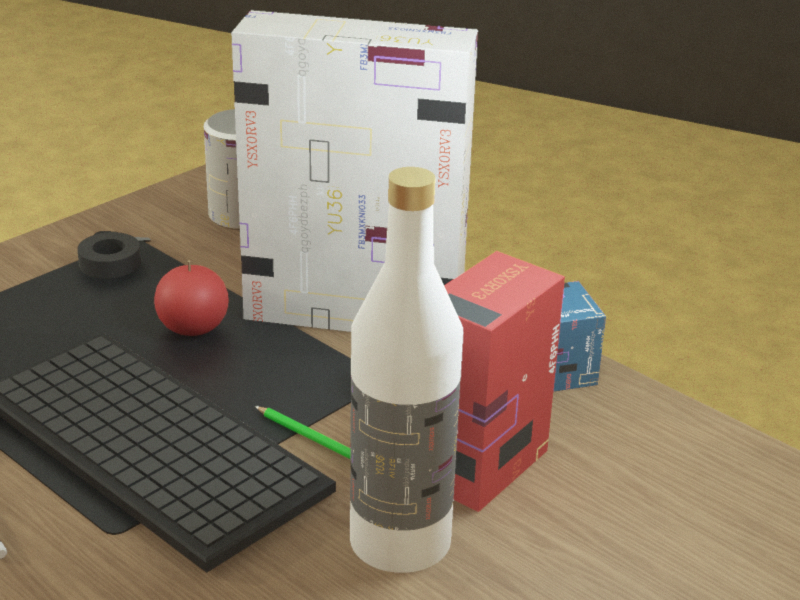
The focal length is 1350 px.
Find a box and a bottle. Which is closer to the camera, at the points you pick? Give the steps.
Box: pixel (504, 372), depth ≈ 99.7 cm
Bottle: pixel (405, 394), depth ≈ 90.3 cm
Depths: 90.3 < 99.7
Closer to the camera: bottle
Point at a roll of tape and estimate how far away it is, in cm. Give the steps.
Location: (109, 255)
Opposite edges: (78, 255), (139, 255)
Apparent size = 139 - 78 = 61 px
Actual size ≈ 5.9 cm
Distance = focal length × actual size / apparent size = 1350 × 5.9 / 61 = 130.6 cm
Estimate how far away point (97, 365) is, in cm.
117.3
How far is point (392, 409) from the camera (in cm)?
91.0
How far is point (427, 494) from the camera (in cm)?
95.2
